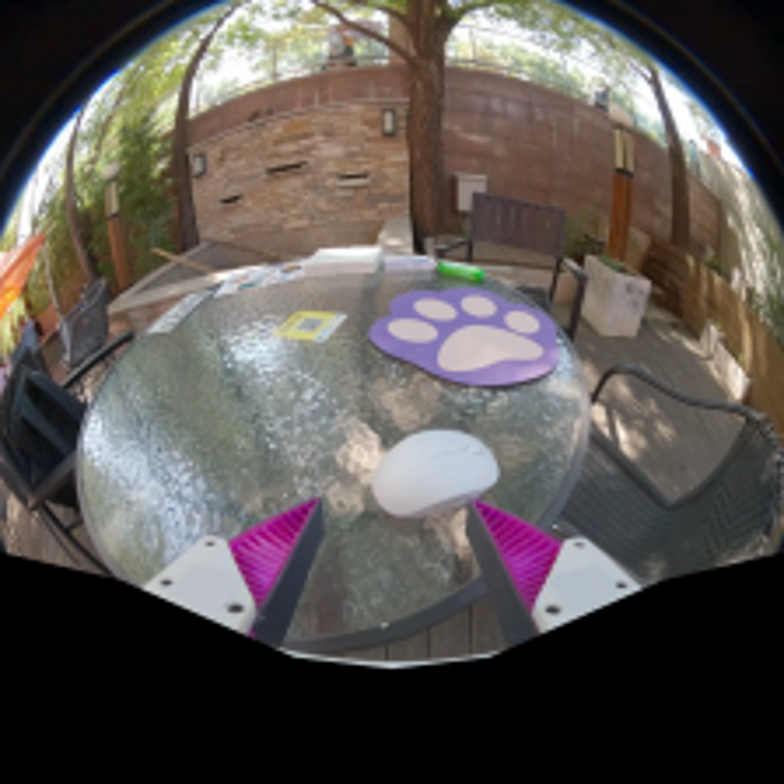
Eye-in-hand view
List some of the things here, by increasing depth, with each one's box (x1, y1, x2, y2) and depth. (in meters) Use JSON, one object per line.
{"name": "white computer mouse", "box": [371, 430, 500, 518], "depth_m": 0.203}
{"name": "purple paw mouse pad", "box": [368, 287, 560, 385], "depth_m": 0.402}
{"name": "yellow sticker card", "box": [273, 312, 346, 343], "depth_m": 0.433}
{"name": "green marker", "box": [438, 262, 483, 284], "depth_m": 0.563}
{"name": "black patio chair", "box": [434, 192, 588, 340], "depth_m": 1.249}
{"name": "white planter box", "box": [581, 256, 651, 336], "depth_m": 1.714}

